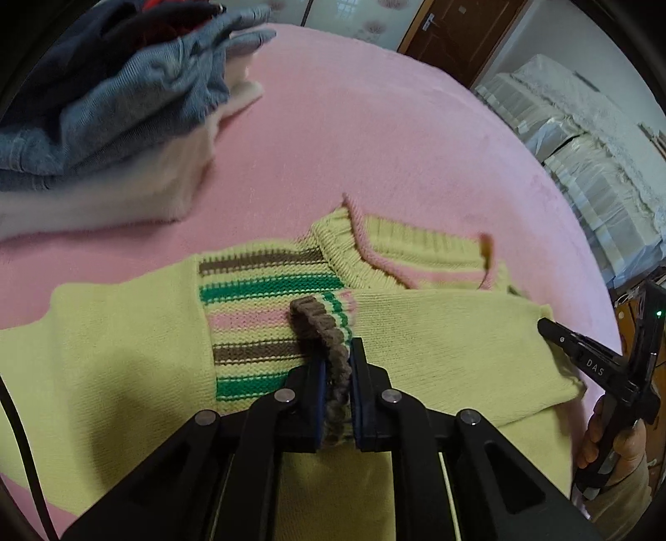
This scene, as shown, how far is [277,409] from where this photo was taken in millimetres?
70

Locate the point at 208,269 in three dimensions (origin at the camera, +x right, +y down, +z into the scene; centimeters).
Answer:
(-5.5, -0.6, 10.5)

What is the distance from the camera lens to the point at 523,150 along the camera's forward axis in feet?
1.707

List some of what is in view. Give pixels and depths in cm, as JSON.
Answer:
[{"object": "yellow knitted sweater", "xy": [437, 333], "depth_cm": 12.7}, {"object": "pink bed cover", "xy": [374, 145], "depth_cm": 22.0}]

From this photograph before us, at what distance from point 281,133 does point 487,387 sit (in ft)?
0.807

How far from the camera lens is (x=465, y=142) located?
32.1 cm

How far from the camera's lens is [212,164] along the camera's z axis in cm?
15.4

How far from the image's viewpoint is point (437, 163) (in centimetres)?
24.2

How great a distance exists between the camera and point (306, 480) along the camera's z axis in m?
0.080

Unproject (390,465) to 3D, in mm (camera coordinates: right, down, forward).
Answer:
(26, 82, 91)

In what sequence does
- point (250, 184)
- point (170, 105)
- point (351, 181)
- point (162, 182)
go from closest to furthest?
point (170, 105), point (162, 182), point (250, 184), point (351, 181)

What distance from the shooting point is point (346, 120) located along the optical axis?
0.760 ft

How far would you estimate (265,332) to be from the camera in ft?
0.331

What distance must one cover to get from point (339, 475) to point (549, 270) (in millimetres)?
317

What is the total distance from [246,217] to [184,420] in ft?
0.366

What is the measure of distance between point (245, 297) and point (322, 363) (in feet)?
0.139

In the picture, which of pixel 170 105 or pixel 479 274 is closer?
pixel 170 105

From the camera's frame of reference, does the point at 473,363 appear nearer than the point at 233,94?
Yes
